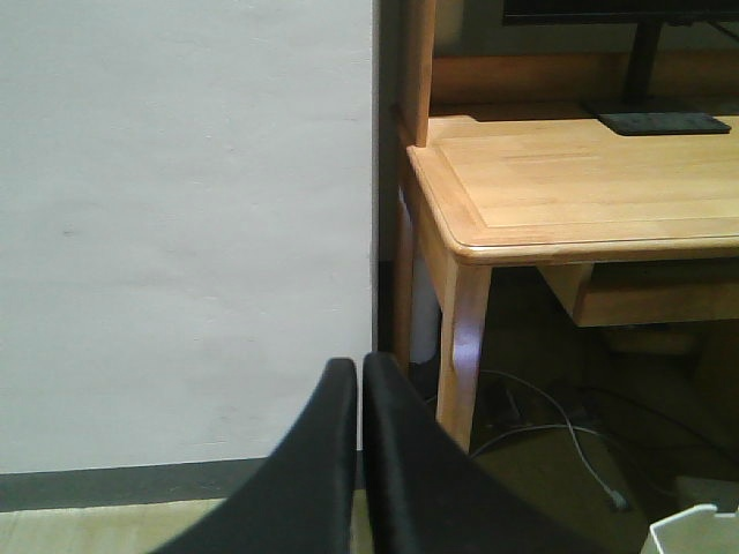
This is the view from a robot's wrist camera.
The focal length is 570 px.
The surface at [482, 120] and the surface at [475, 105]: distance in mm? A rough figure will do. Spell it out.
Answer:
Eighty-five millimetres.
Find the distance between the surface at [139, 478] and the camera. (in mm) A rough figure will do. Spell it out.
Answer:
One thousand one hundred twenty-two millimetres.
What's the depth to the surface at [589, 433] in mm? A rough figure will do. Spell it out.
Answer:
One thousand three hundred twenty-nine millimetres.
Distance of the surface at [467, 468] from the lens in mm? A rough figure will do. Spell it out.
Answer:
Seventy-seven millimetres.
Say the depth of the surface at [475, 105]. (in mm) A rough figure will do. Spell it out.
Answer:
One thousand eight millimetres.
